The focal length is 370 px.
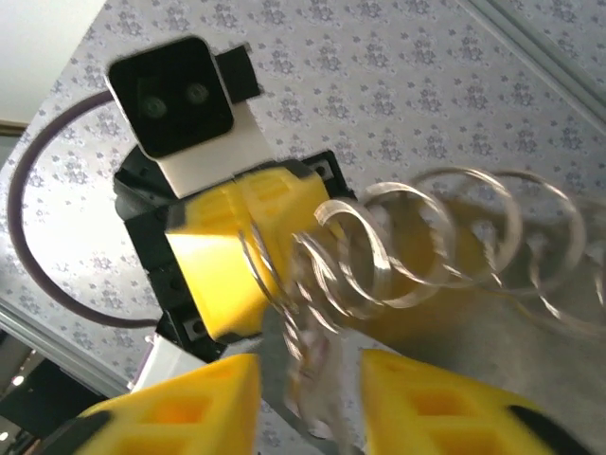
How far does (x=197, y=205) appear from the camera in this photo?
0.129m

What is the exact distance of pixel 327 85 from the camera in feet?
2.248

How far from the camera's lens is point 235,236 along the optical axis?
0.303 feet

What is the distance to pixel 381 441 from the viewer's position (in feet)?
0.227

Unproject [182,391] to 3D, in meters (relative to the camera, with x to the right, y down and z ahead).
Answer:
(-0.024, 0.032, 0.072)

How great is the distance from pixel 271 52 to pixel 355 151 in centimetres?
23.8

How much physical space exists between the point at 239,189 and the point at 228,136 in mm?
43

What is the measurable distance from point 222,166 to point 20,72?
2.538 m

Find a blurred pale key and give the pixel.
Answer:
[336, 379]

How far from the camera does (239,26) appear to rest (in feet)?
2.187

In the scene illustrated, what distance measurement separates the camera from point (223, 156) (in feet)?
0.550

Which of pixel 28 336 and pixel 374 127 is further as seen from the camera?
pixel 28 336

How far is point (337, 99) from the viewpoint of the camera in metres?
0.689

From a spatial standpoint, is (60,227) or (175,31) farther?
(60,227)

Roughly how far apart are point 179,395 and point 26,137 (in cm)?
82.9

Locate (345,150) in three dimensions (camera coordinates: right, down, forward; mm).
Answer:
(78, -148, 705)

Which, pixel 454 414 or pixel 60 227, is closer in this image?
pixel 454 414

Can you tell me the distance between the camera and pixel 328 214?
0.103m
